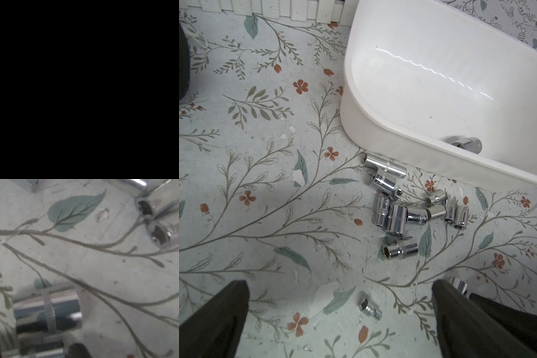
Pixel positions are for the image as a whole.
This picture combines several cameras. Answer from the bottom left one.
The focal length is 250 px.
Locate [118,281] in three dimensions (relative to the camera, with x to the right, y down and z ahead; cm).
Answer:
(1.2, 0.4, 12.3)

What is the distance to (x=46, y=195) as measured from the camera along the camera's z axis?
0.118 m

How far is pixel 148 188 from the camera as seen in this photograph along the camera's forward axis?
0.429 feet

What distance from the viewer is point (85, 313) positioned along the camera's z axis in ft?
0.382

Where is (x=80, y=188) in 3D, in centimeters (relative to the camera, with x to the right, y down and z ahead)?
(-0.4, -3.8, 12.4)

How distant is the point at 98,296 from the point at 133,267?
0.022m

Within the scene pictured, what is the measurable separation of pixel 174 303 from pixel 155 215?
3.9 centimetres

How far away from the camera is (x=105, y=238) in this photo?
124 millimetres

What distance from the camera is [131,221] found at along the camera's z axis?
0.424 ft

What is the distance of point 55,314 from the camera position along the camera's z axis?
9.7cm

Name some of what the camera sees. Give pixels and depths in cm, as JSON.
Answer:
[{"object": "fatter screw", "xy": [47, 315], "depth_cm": 9.7}]

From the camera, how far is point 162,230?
12.1 centimetres

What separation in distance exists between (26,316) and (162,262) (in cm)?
7.1

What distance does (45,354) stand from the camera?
98 millimetres
